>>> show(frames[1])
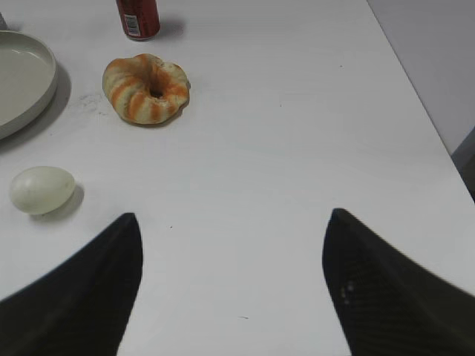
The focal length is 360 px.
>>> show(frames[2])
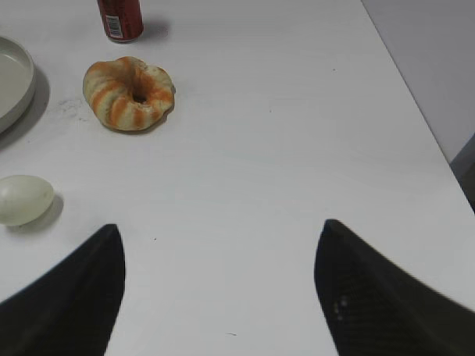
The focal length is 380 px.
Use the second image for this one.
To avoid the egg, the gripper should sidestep right.
